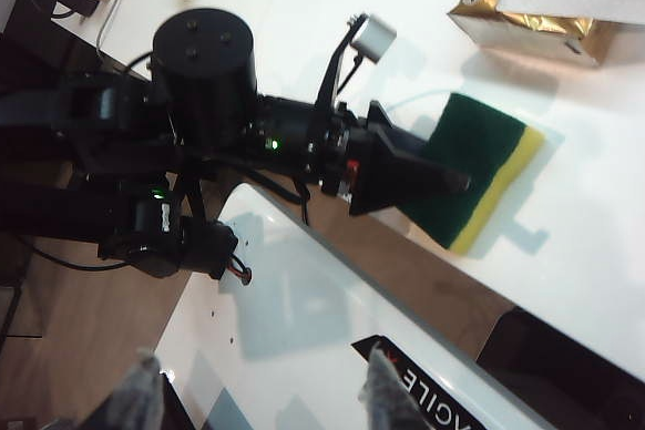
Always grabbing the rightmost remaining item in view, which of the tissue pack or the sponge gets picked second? the sponge
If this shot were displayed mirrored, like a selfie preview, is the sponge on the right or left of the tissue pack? right
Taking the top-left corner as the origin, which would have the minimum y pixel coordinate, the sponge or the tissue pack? the tissue pack
